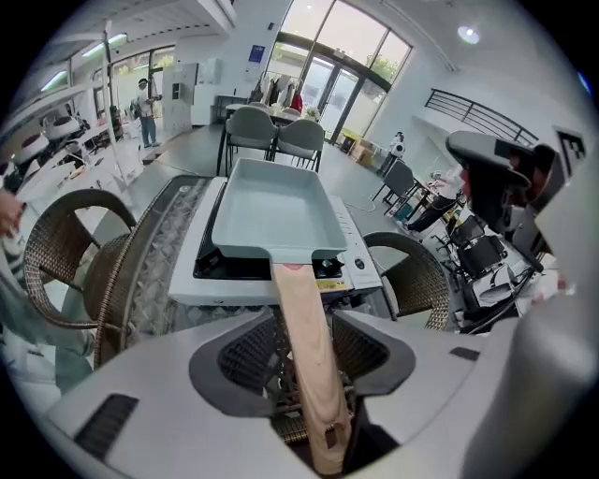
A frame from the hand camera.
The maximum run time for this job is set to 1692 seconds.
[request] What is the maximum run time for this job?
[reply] The maximum run time is 1692 seconds.
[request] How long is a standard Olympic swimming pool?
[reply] A standard Olympic swimming pool is 50 metres long.
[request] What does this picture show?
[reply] A fisheye view from a gripper shows a square pale pan with a wooden handle over a white stove on a table, with chairs and large windows in a bright room behind it.
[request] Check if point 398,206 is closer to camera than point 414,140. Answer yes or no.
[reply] Yes.
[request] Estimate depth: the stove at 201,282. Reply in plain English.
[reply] The stove at 201,282 sits 14.9 cm from the camera.
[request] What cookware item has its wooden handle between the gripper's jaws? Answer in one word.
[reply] Pan
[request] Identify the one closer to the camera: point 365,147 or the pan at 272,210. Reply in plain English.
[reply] Between point 365,147 and the pan at 272,210, the one more in the foreground is the pan at 272,210.
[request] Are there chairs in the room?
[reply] Yes, there are several chairs in the room.
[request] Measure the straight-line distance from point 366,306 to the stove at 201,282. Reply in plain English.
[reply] The direct distance between point 366,306 and the stove at 201,282 works out to 33.3 cm.
